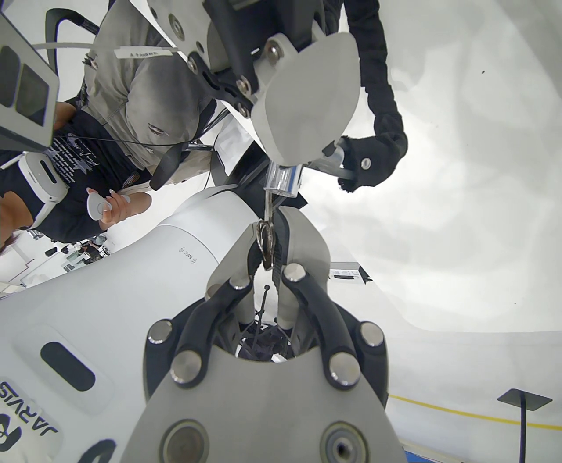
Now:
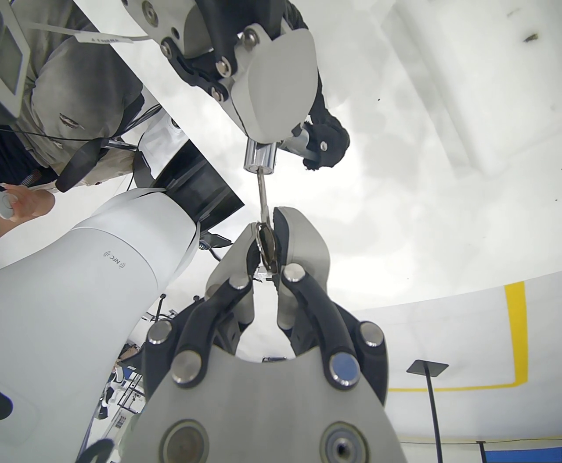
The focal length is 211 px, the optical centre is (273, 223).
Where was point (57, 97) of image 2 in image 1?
[145, 109]
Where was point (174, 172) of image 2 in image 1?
[245, 168]
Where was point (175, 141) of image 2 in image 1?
[245, 140]
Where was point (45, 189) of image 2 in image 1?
[140, 190]
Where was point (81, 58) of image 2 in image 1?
[160, 70]
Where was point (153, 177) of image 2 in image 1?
[227, 174]
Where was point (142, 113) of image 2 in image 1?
[215, 116]
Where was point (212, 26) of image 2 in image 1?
moved
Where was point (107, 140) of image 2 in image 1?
[187, 143]
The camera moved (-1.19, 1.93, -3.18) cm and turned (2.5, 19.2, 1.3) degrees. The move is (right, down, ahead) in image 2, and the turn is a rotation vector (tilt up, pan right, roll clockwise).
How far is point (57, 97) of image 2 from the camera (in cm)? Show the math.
Same point in image 1: (145, 109)
Lens distortion: too large to triangulate
Depth by eye ≈ 47.8 cm
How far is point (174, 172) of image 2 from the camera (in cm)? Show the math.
Same point in image 1: (245, 168)
Lens distortion: small
Corrected for the turn = (245, 168) rotated by (-2.5, -19.2, -1.3) degrees = (166, 174)
Disparity in x = 166 − 174 = -8 px, too small to triangulate
Depth by eye ≈ 83.1 cm
